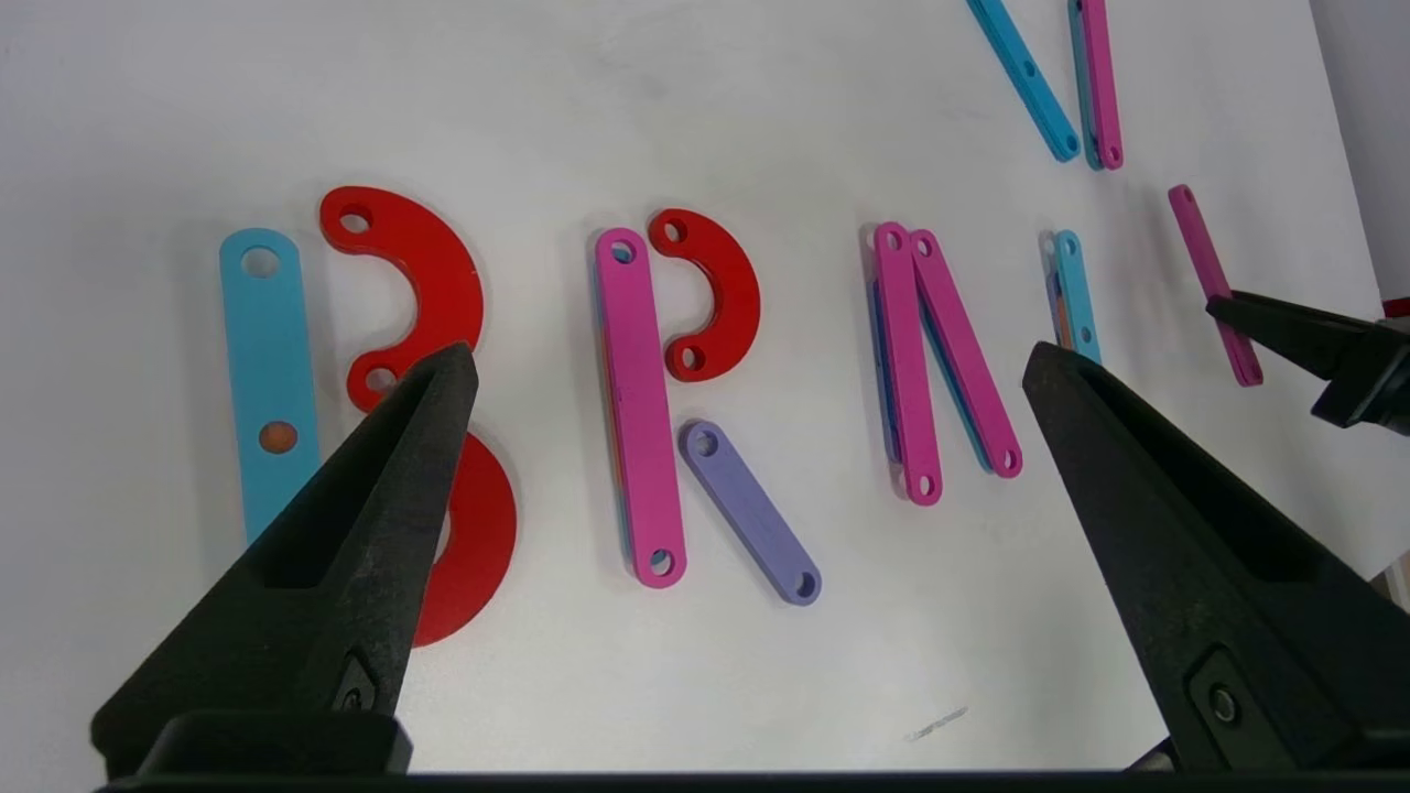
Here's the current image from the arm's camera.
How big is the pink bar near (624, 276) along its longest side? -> Looks like 13.1 centimetres.
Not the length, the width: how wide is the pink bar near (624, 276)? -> It measures about 2.1 centimetres.
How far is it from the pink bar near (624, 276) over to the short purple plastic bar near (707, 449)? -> That's roughly 7.4 centimetres.
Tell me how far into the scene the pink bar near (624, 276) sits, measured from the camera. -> It's 26.1 centimetres away.
